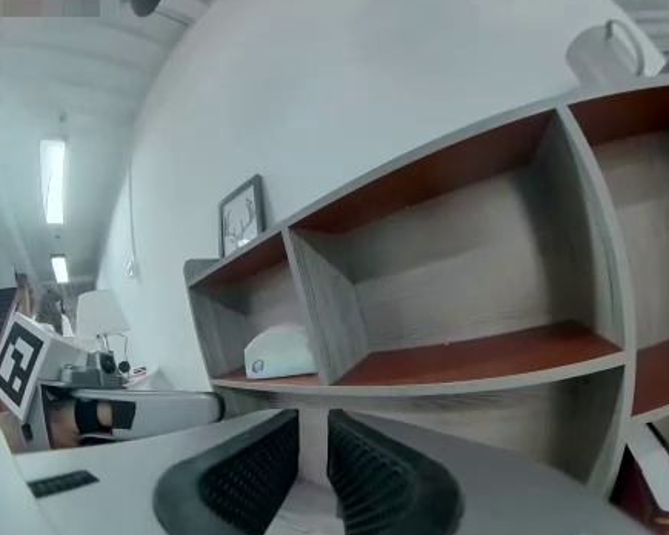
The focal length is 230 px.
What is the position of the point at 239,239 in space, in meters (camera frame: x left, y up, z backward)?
(0.215, 0.068, -0.503)

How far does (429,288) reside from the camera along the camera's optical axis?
12.62 inches

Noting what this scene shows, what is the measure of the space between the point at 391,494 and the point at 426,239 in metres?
0.311

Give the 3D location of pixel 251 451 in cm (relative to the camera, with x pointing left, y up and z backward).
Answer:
(2.7, -6.1, -6.1)

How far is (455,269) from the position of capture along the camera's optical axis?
302 millimetres

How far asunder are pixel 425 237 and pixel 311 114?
12.85 inches

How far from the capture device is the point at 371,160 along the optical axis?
36.4cm

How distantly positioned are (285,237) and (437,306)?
22.9 centimetres

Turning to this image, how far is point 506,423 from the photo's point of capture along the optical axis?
0.824 ft

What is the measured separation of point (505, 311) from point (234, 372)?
49.8 centimetres

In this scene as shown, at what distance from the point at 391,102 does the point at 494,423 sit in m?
0.516

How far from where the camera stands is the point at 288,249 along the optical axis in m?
0.288

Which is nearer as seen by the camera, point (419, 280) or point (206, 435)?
point (206, 435)

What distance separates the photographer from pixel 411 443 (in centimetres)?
6.7

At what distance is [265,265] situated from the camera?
1.480ft

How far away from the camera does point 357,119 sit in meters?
0.373

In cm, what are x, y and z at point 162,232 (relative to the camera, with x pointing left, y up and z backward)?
(73.0, 16.6, -85.0)

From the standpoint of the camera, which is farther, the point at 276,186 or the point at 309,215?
the point at 276,186

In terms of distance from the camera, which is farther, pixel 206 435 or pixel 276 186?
pixel 276 186

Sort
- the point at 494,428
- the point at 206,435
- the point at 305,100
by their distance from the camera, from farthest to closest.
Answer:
1. the point at 305,100
2. the point at 494,428
3. the point at 206,435

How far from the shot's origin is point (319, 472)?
432 mm

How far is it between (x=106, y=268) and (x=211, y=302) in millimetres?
2636

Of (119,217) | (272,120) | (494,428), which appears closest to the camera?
(494,428)
